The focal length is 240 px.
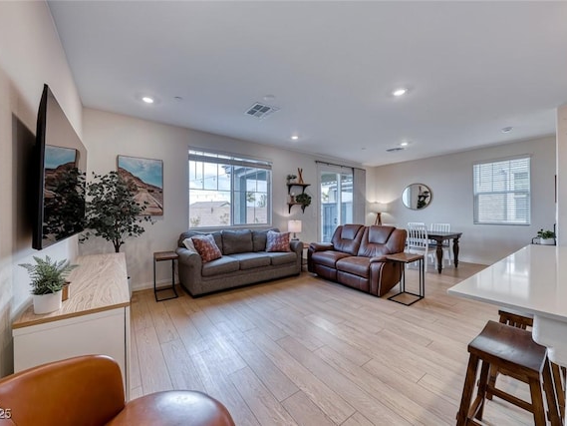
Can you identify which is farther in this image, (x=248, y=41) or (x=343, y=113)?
(x=343, y=113)

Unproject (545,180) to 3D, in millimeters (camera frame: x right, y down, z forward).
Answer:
(4989, -629, 4838)

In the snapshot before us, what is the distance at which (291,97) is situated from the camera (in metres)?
3.02

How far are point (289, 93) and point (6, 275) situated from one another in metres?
2.87

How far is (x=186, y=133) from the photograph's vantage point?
160 inches

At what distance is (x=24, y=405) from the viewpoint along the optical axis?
0.66m

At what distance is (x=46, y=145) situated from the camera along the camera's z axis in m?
1.26

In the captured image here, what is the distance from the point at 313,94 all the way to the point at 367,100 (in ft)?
2.36

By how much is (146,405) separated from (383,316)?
2616 mm

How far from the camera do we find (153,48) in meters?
2.07

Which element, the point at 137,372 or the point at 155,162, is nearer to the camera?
the point at 137,372

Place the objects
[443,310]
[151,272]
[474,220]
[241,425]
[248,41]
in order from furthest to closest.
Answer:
1. [474,220]
2. [151,272]
3. [443,310]
4. [248,41]
5. [241,425]

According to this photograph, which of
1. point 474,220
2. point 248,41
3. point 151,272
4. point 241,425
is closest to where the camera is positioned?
point 241,425

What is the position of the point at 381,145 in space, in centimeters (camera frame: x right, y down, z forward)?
(205, -144, 522)

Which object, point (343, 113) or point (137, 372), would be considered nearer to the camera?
point (137, 372)

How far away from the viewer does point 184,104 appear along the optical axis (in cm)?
313

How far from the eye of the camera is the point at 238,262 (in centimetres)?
369

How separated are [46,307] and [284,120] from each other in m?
3.45

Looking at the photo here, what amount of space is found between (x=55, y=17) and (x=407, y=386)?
12.1 ft

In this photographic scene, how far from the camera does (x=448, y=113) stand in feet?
11.6

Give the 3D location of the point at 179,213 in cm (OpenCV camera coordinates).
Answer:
(-175, 2, 399)

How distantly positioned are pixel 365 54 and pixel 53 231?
2.73m

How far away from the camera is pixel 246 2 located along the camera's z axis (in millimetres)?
1639
